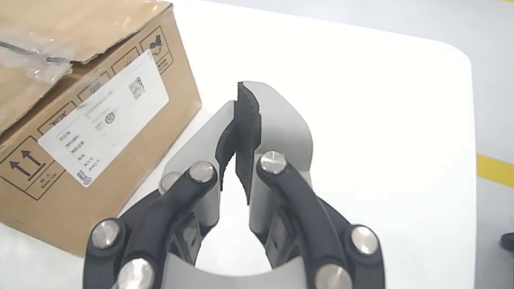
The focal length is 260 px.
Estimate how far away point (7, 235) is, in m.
0.30
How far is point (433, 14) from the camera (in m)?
1.56
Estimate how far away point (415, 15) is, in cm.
157.1
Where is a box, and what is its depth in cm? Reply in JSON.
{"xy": [38, 111], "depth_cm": 19.4}
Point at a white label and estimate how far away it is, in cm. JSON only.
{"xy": [94, 133], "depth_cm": 23.7}
